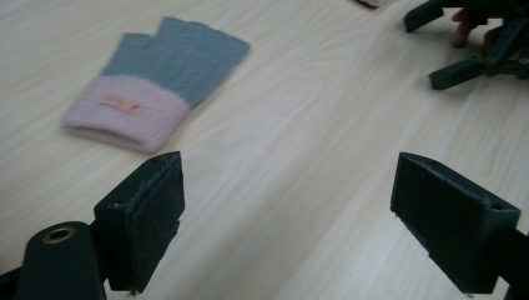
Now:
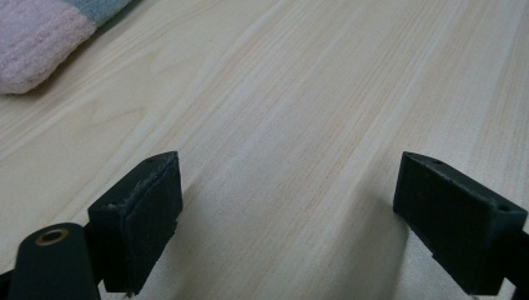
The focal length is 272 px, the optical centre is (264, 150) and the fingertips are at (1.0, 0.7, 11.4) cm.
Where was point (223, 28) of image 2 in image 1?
[269, 117]
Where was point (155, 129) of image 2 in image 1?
[227, 184]
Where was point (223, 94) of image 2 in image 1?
[269, 166]
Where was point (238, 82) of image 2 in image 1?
[277, 158]
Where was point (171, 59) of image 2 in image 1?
[236, 136]
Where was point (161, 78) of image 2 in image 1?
[230, 149]
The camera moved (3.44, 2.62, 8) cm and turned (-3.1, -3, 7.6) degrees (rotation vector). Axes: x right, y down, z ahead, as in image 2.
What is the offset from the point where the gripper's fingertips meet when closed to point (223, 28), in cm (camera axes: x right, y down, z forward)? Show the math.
Match in image 1: (269, 117)
Lens distortion: small
Corrected for the turn = (269, 117) rotated by (3.1, 3, -7.6) degrees = (278, 101)
Parallax in y = 101 - 28 = 73 px
Pixels from centre = 101 - 150 = -49 px
Depth = (focal length · move down - pixels from centre · move ahead) / parallax = (272 · 2.62 - (-49) · 8) / 73 = (712.64 - (-392)) / 73 = 1104.64 / 73 = 15.1 cm
Right of the camera = (x - centre x) · depth / focal length = (223 - 264) · 15.1 / 272 = -2.3 cm
Down from the camera = (y - centre y) · depth / focal length = (28 - 150) · 15.1 / 272 = -6.8 cm
From the fingertips = (right, down, depth) - fingertips = (-2.3, -6.8, 15.1) - (1.0, 0.7, 11.4) = (-3.3, -7.5, 3.7) cm
Between the fingers? no
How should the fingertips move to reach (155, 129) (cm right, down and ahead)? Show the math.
Match in image 1: (227, 184)
Lens distortion: small
Corrected for the turn = (227, 184) rotated by (3.1, 3, -7.6) degrees = (245, 173)
Parallax in x = 245 - 155 = 90 px
Pixels from centre = 245 - 264 = -19 px
Depth = (focal length · move right - pixels from centre · move ahead) / parallax = (272 · 3.44 - (-19) · 8) / 90 = (935.68 - (-152)) / 90 = 1087.68 / 90 = 12.1 cm
Right of the camera = (x - centre x) · depth / focal length = (155 - 264) · 12.1 / 272 = -4.8 cm
Down from the camera = (y - centre y) · depth / focal length = (129 - 150) · 12.1 / 272 = -0.9 cm
From the fingertips = (right, down, depth) - fingertips = (-4.8, -0.9, 12.1) - (1.0, 0.7, 11.4) = (-5.8, -1.6, 0.7) cm
Between the fingers? no
